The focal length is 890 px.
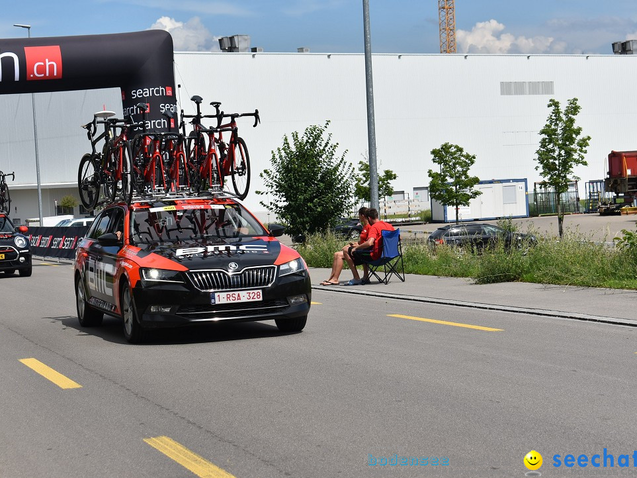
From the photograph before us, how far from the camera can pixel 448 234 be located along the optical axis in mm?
27493

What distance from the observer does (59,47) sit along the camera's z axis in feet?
75.7

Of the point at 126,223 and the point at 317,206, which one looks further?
the point at 317,206

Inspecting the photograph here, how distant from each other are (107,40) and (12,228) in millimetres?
6215

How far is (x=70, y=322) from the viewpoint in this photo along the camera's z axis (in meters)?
13.0

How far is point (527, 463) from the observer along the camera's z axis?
4.89m

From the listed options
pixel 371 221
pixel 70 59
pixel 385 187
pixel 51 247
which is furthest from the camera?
pixel 385 187

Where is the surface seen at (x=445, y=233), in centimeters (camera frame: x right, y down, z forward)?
(392, -17, 2762)

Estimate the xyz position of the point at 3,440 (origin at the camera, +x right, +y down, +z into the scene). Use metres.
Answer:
(-2.13, 1.36, 6.06)

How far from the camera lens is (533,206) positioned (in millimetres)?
66408

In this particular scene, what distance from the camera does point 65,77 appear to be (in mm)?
23309

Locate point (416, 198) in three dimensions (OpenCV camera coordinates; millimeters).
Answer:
(7407, -3028, 67674)

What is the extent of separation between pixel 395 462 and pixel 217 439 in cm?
128

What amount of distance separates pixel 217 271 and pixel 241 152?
4309 millimetres

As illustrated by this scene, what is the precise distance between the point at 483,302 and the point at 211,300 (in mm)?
5154

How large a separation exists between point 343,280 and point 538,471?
14.1 m

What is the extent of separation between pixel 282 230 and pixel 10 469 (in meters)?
6.23

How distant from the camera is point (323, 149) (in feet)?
84.1

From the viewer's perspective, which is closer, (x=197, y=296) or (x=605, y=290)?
(x=197, y=296)

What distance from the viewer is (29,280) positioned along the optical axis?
23.5m

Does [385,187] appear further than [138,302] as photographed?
Yes

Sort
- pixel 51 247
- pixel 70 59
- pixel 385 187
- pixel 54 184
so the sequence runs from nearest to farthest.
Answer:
pixel 70 59, pixel 51 247, pixel 385 187, pixel 54 184

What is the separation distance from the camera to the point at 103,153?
14.8m
